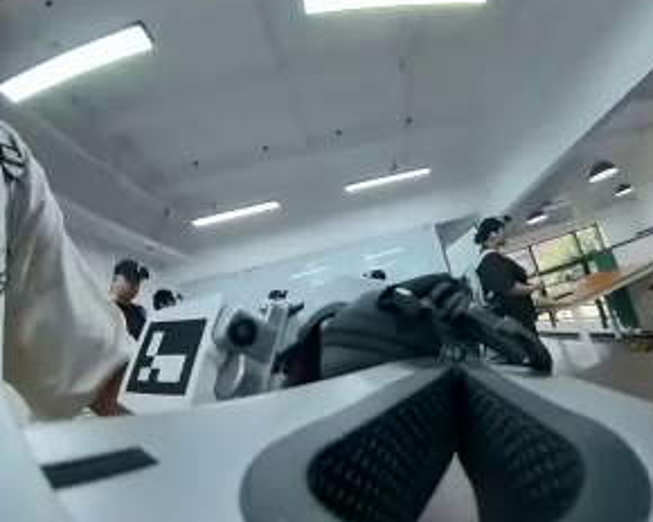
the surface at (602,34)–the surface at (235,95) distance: 381 cm.
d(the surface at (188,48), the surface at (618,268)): 451 cm.
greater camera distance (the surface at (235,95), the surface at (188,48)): The surface at (235,95).
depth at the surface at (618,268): 229 cm.
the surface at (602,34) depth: 173 cm.
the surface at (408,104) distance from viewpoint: 418 cm.
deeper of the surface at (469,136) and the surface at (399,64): The surface at (469,136).
